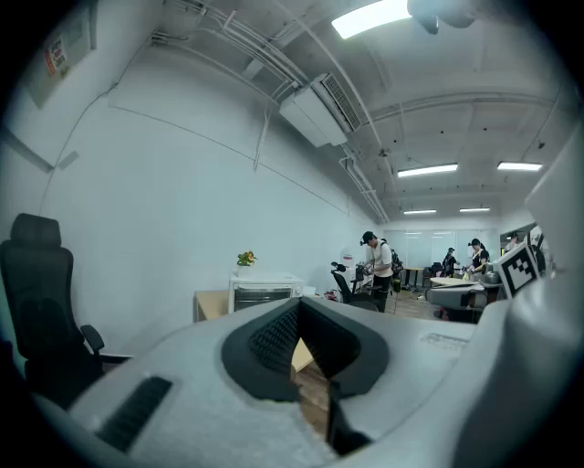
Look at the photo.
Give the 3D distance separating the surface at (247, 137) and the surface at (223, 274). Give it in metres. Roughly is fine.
1.5 m
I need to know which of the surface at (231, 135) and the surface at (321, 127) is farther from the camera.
the surface at (321, 127)
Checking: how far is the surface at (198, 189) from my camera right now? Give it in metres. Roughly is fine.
1.0 m
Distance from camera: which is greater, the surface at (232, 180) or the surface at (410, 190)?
the surface at (410, 190)
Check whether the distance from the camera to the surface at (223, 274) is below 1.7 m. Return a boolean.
true
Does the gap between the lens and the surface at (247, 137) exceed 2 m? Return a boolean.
false
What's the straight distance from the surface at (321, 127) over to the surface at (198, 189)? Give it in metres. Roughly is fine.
1.7 m
